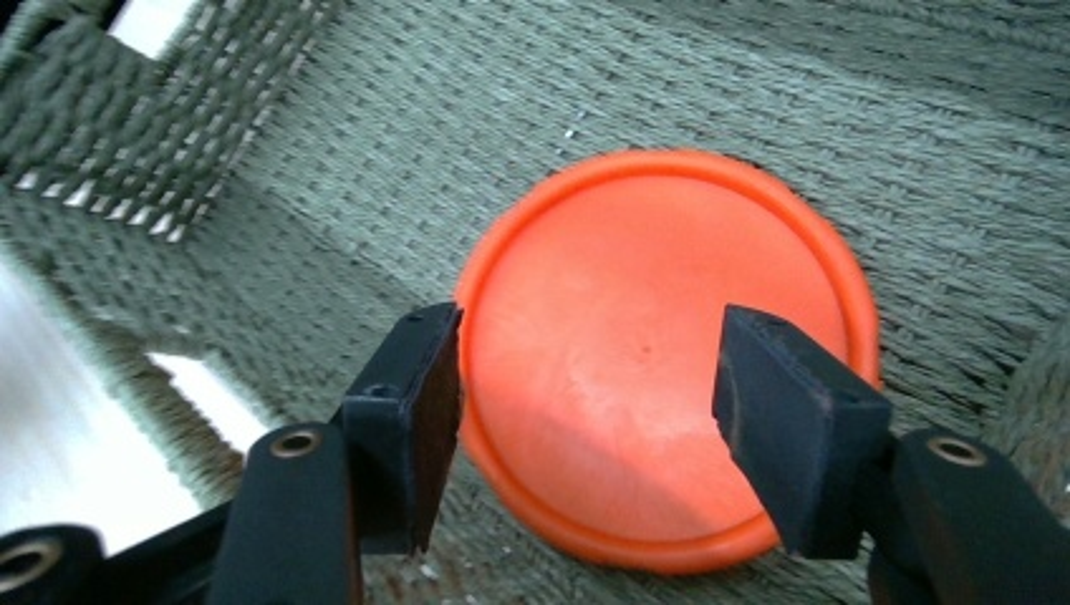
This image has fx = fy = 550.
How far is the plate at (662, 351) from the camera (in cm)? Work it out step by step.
Actual span: about 15.2 cm
Opposite edges: (532, 531), (773, 176)
Span in the image = sqrt((773 - 532)^2 + (531 - 176)^2) = 429 px
Depth = focal length * actual span / span in the image = 550 * 15.2 / 429 = 19.5 cm
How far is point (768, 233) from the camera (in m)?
0.191
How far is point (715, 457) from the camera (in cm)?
18.2
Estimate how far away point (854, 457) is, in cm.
6.9
